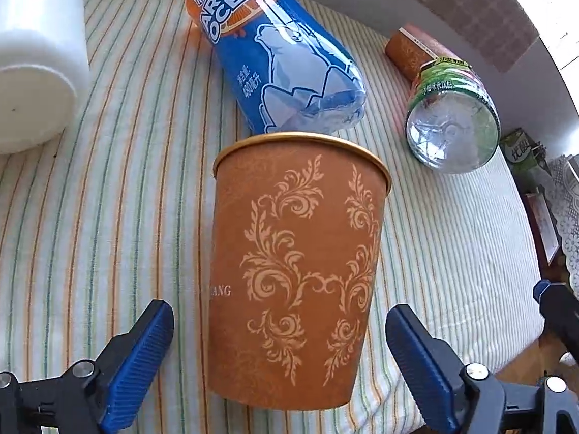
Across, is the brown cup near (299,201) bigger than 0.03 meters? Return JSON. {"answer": true}
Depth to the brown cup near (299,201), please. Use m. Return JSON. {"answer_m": 0.087}
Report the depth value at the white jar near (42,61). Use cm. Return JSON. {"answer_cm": 7.5}
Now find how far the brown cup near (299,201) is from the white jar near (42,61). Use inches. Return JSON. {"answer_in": 4.0}
